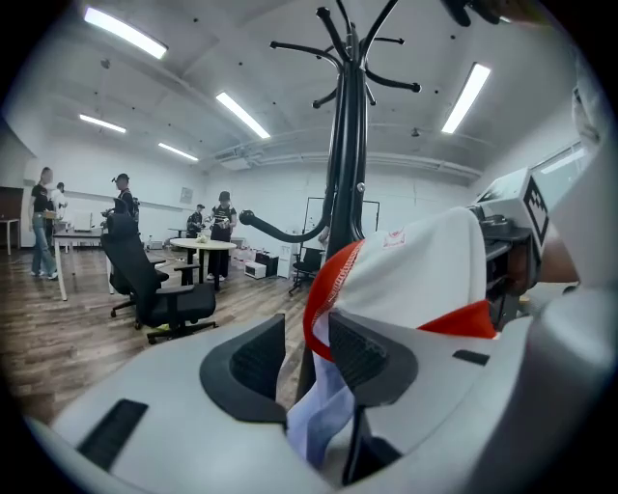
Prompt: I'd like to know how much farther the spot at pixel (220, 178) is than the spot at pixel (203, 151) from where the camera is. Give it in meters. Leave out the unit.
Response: 0.90

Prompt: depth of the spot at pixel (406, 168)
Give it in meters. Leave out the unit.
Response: 2.70

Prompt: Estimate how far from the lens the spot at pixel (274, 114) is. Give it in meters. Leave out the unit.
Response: 2.52

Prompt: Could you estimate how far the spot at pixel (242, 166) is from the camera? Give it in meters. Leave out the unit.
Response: 3.80

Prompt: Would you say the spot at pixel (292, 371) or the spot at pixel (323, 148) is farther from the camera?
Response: spot at pixel (323, 148)

